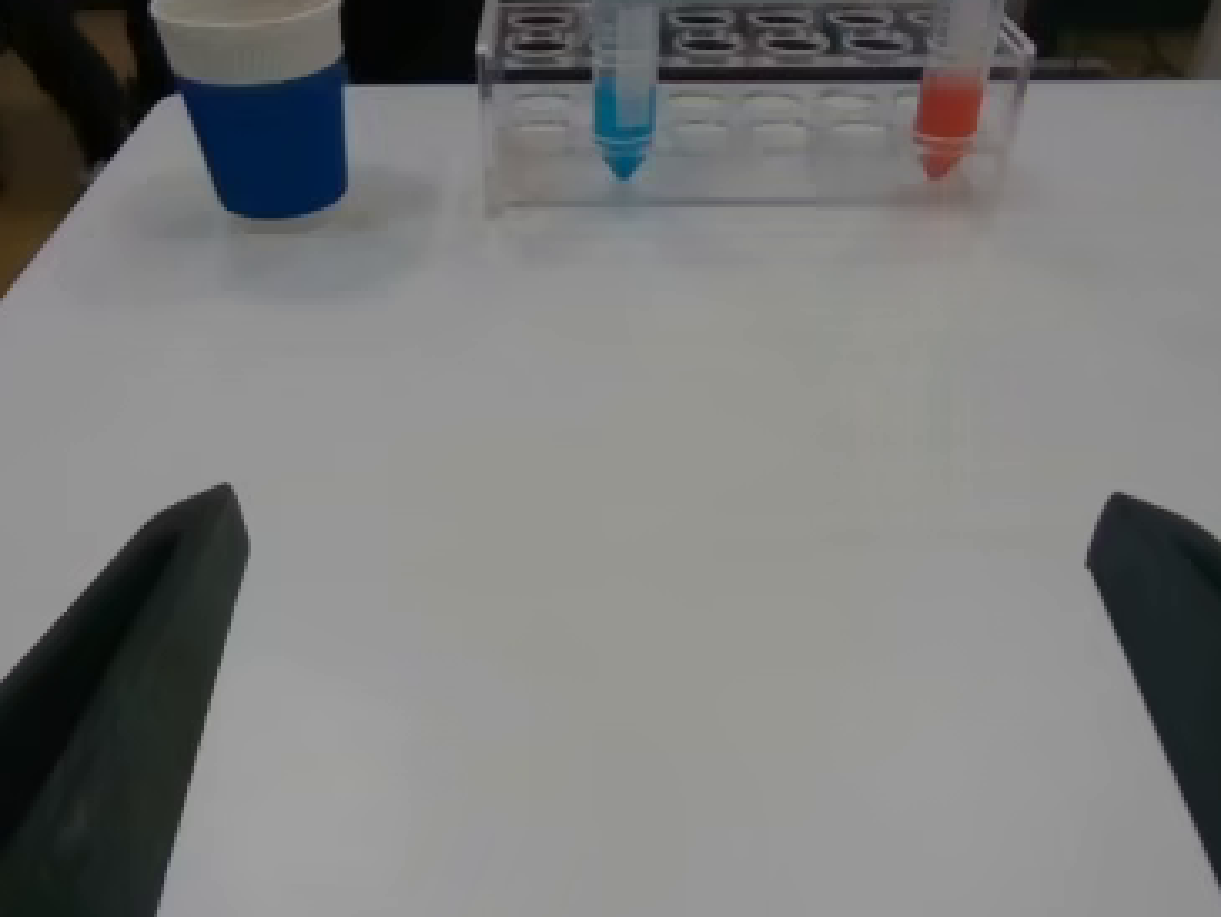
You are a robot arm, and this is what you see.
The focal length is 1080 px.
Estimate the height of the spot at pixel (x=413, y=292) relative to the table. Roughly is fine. 0 millimetres
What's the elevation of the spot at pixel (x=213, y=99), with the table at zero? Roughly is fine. 61 millimetres
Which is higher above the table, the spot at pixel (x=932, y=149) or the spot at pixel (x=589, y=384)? the spot at pixel (x=932, y=149)
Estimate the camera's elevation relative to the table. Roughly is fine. 226 millimetres
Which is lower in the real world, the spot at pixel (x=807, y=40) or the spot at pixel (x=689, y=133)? the spot at pixel (x=689, y=133)
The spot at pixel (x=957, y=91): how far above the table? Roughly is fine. 51 millimetres
